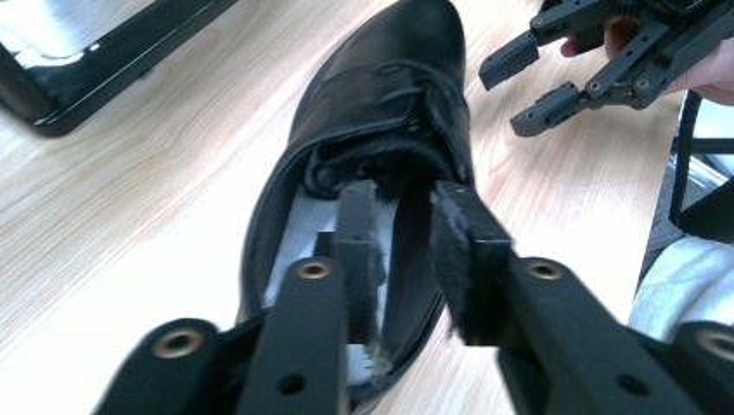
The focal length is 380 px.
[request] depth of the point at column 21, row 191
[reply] 20.0cm
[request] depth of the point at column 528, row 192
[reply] 27.2cm
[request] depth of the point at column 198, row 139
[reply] 23.3cm
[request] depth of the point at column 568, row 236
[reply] 26.5cm
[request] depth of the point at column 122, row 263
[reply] 19.7cm
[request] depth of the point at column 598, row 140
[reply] 30.9cm
